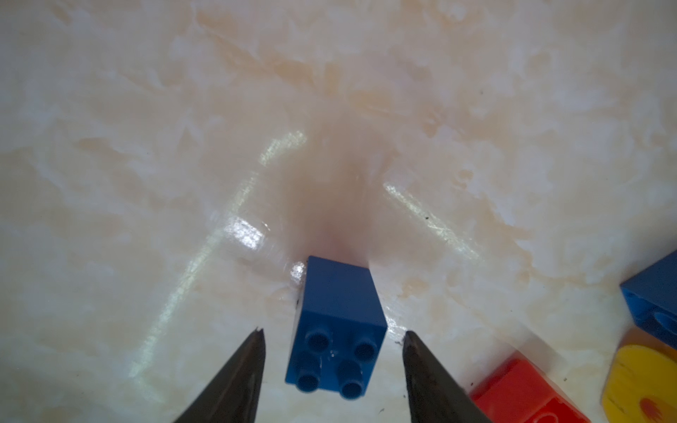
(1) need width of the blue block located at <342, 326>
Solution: 3.0 centimetres
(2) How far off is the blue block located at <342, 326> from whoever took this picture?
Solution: 8.0 centimetres
